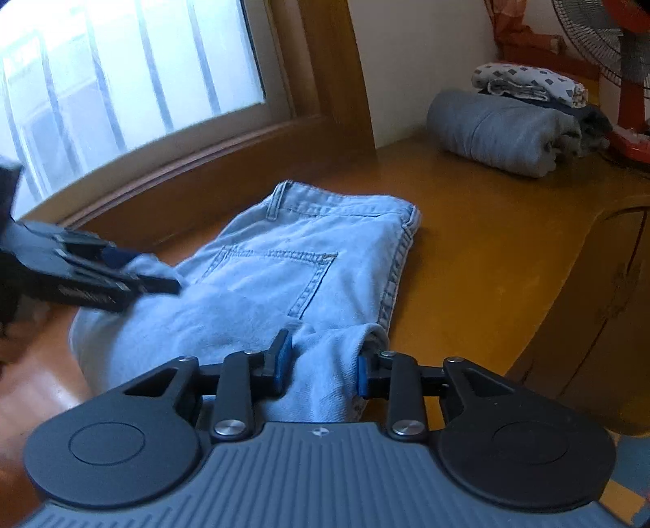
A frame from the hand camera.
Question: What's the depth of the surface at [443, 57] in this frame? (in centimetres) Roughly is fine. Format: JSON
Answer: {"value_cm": 58}

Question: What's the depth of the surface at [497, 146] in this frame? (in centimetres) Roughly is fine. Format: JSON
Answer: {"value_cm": 34}

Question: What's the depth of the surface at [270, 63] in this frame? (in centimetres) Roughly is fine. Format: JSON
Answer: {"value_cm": 44}

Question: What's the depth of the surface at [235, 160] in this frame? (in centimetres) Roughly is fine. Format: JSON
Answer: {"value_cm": 37}

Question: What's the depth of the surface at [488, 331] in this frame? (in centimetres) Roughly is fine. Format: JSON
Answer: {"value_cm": 16}

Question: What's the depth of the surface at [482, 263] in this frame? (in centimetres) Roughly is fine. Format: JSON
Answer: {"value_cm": 21}

